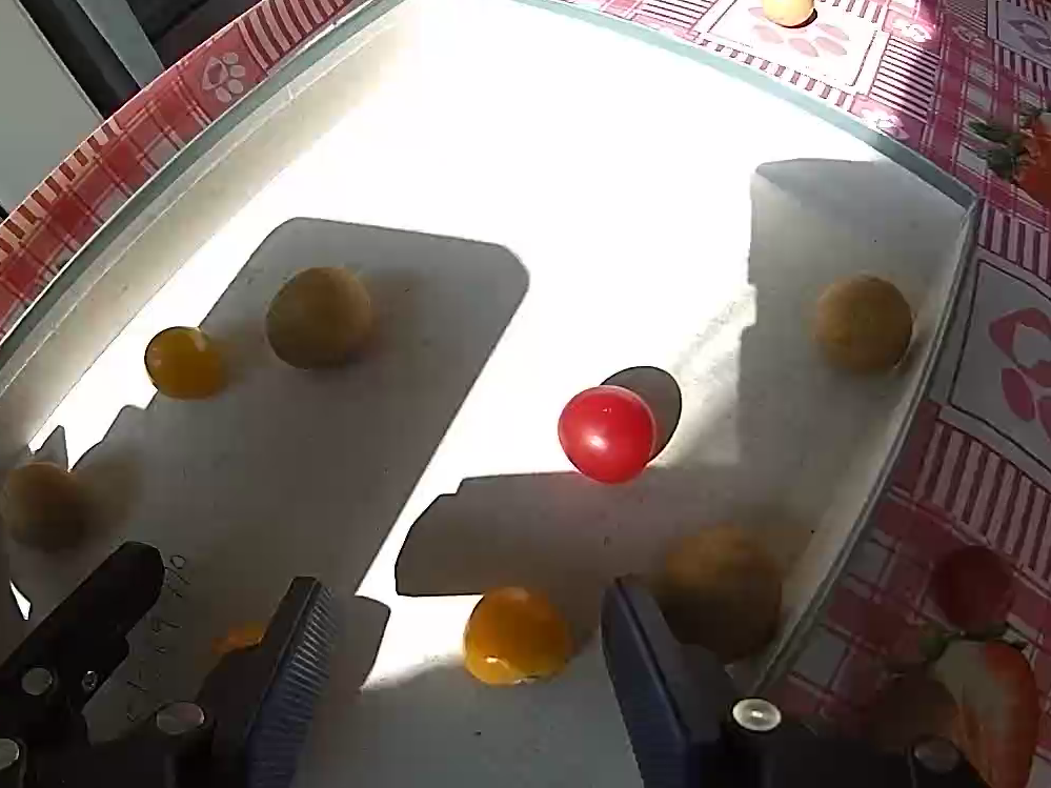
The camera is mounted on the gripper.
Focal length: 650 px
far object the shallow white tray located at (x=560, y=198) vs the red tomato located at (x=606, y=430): the shallow white tray
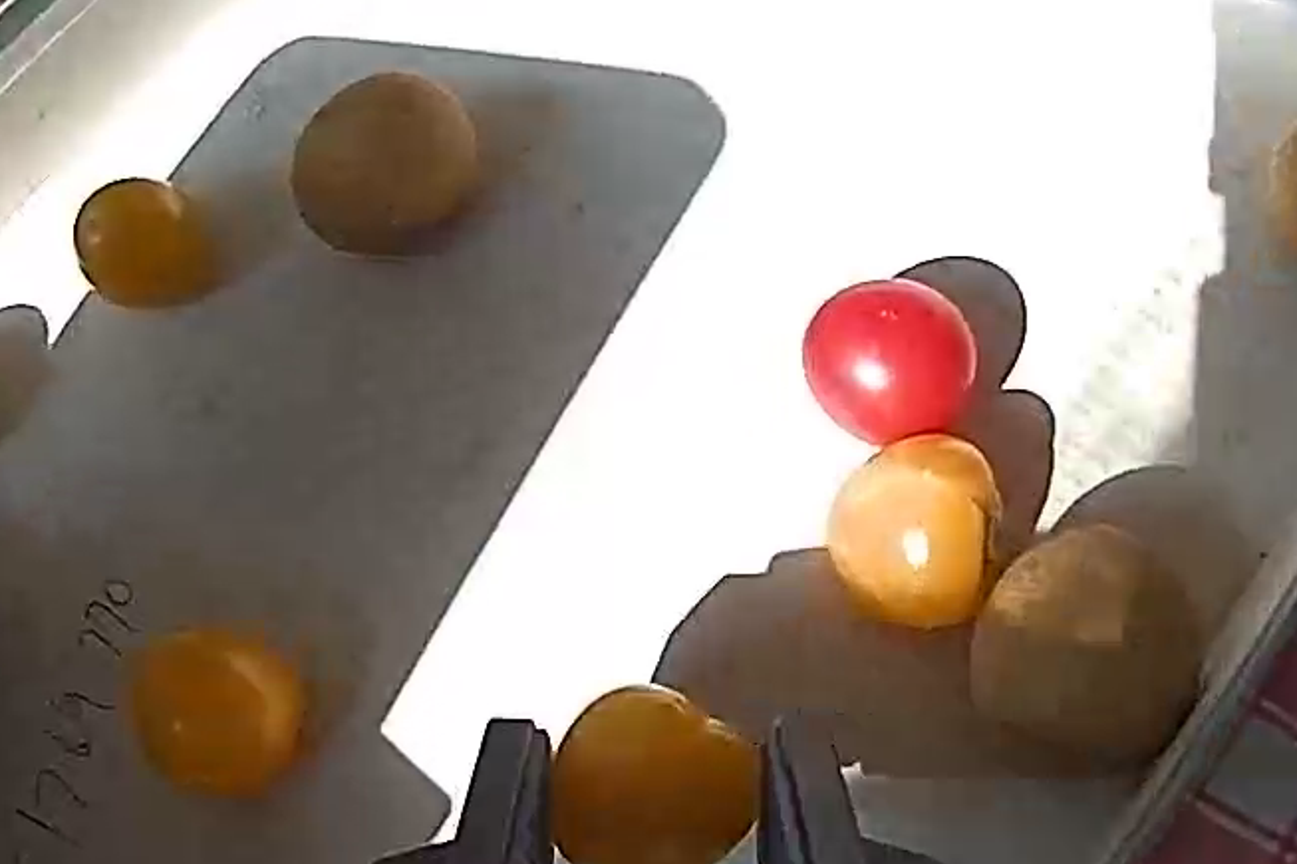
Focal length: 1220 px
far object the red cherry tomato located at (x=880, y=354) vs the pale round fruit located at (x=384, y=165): the pale round fruit
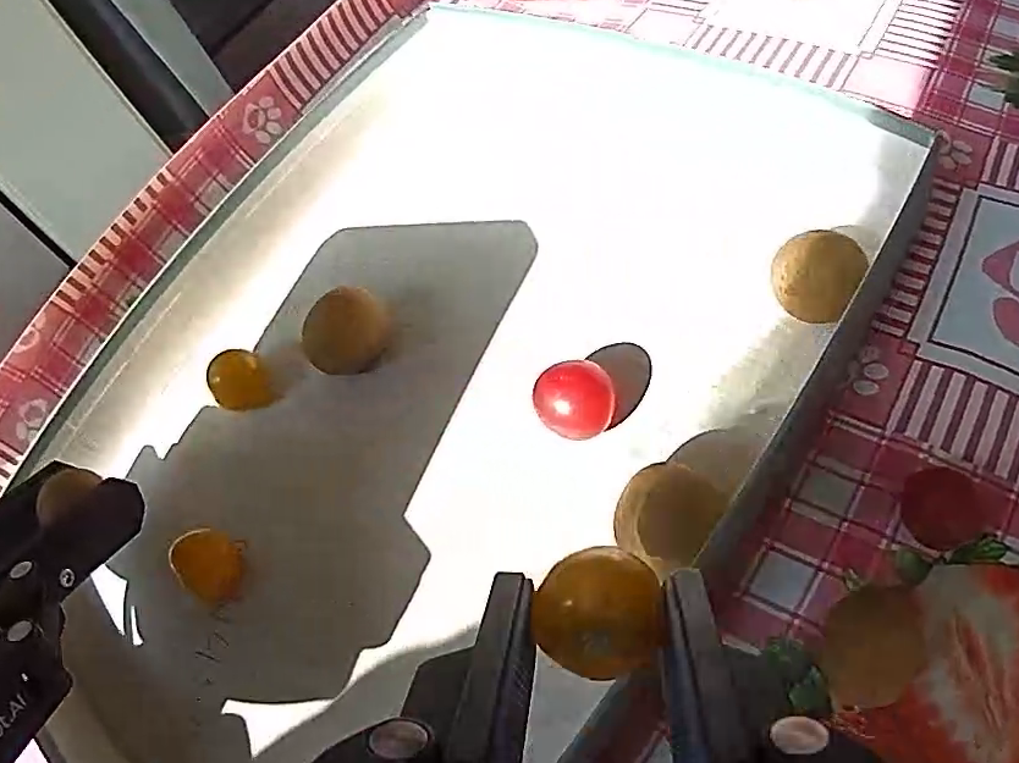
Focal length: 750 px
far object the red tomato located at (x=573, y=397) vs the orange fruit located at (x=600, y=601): the red tomato
